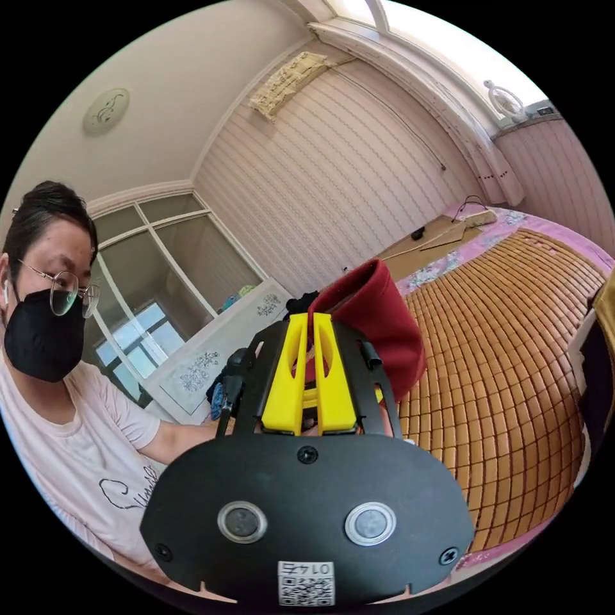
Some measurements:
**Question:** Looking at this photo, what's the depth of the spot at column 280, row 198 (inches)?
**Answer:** 67.0

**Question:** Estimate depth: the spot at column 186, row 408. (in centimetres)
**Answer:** 105.6

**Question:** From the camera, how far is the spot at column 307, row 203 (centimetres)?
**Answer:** 165.0

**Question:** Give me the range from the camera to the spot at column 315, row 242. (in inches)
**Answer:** 74.0

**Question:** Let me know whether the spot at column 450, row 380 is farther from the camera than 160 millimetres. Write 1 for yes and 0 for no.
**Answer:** 1

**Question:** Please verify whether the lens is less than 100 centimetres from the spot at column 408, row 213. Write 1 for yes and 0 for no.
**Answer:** 0

